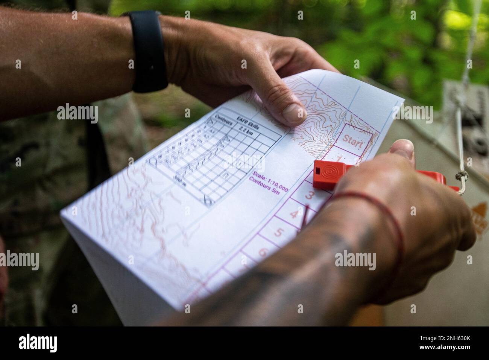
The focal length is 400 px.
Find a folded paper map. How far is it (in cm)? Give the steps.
Pixel: (222, 195)
Edges: (97, 275), (386, 92)
Span in pixels = sqrt((386 - 97)^2 + (275 - 92)^2) = 342 px
True span ≈ 26.1 cm
Depth = focal length * true span / span in pixels = 400 * 26.1 / 342 = 30.5 cm
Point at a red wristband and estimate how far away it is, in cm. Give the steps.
Pixel: (393, 221)
Edges: (360, 192), (400, 267)
Span in pixels = sqrt((400 - 360)^2 + (267 - 192)^2) = 85 px
True span ≈ 5.0 cm
Depth = focal length * true span / span in pixels = 400 * 5.0 / 85 = 23.5 cm
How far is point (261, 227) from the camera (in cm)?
29.5
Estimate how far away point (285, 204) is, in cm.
31.0
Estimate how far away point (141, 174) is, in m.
0.319
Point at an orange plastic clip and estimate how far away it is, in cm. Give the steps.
Pixel: (339, 169)
Edges: (313, 173), (458, 187)
Span in pixels = sqrt((458 - 313)^2 + (187 - 173)^2) = 146 px
True span ≈ 11.4 cm
Depth = focal length * true span / span in pixels = 400 * 11.4 / 146 = 31.2 cm
